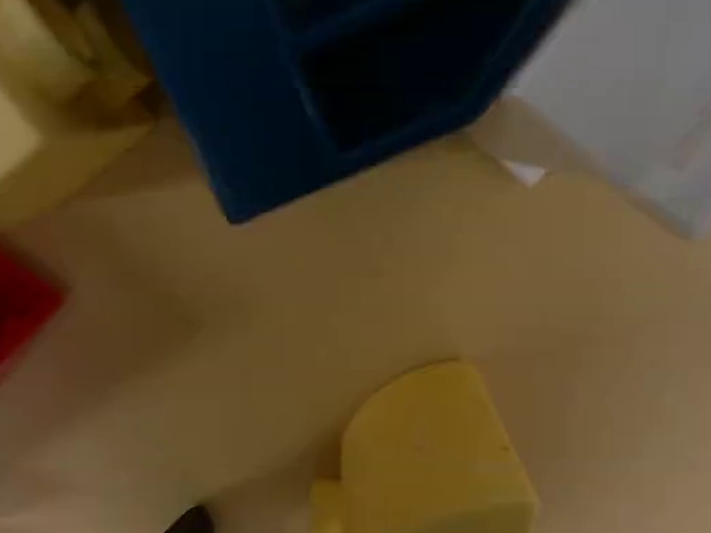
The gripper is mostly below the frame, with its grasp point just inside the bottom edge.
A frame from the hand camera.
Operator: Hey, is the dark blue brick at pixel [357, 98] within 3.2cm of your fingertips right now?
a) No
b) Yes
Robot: a
